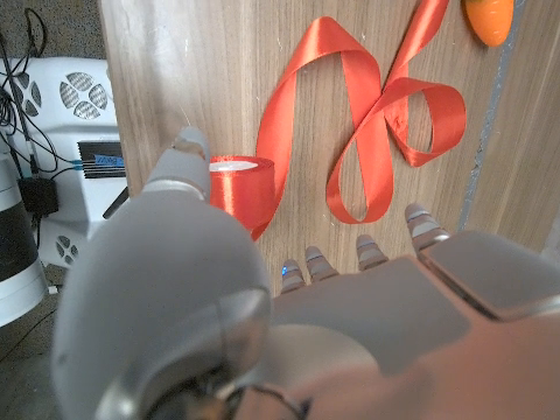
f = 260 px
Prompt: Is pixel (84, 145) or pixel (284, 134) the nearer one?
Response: pixel (284, 134)

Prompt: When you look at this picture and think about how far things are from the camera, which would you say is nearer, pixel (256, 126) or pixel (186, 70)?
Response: pixel (186, 70)

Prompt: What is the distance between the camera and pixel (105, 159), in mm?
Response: 708

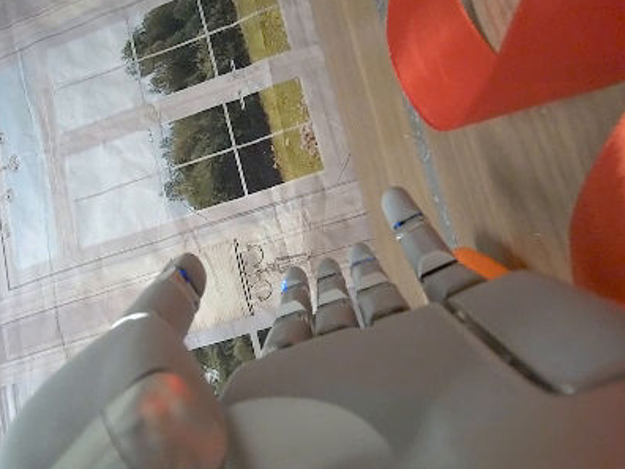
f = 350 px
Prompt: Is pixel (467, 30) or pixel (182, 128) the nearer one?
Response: pixel (467, 30)

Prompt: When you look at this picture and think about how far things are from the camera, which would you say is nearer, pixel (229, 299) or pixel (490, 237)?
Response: pixel (490, 237)

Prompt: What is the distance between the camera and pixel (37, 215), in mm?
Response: 528

